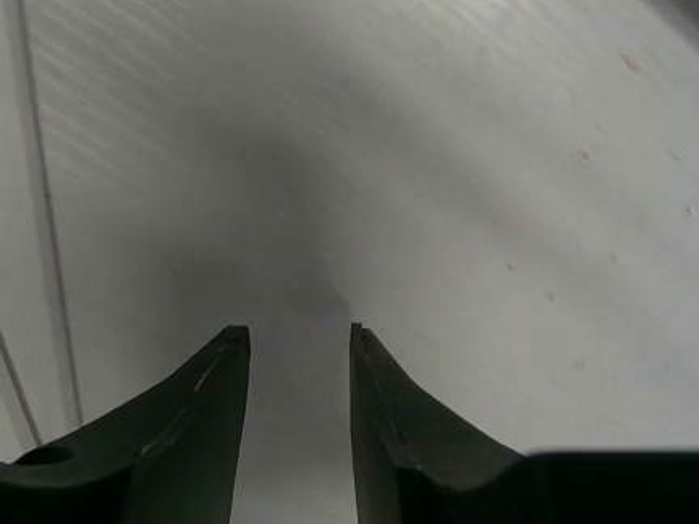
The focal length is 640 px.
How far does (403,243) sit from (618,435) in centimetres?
9.0

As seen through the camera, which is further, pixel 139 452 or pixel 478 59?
pixel 478 59

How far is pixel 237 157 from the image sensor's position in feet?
0.462

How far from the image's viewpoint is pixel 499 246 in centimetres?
15.5

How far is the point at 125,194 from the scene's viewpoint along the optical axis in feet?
0.467

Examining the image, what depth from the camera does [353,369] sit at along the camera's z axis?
0.146 metres

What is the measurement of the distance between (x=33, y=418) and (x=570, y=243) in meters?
0.147

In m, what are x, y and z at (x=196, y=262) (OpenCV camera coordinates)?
(-0.037, 0.000, 0.151)

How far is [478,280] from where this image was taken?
158 millimetres

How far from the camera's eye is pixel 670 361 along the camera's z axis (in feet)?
0.570

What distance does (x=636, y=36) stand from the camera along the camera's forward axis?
0.137 meters

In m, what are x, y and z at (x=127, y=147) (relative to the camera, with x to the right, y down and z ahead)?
(-0.049, -0.025, 0.138)

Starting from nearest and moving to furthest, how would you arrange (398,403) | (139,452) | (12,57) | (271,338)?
(139,452)
(398,403)
(12,57)
(271,338)

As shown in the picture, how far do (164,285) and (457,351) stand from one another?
7.7cm

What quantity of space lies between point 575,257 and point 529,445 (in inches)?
2.33

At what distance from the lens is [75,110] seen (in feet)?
0.439

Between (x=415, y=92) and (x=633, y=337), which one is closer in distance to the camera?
(x=415, y=92)

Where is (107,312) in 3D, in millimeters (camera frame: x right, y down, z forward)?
(-60, 13, 155)

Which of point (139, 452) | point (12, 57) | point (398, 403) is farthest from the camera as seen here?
point (12, 57)

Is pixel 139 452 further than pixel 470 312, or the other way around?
pixel 470 312

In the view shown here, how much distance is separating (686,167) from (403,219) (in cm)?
6.7

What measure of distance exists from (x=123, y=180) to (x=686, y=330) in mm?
147

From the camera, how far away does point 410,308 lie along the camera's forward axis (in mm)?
160
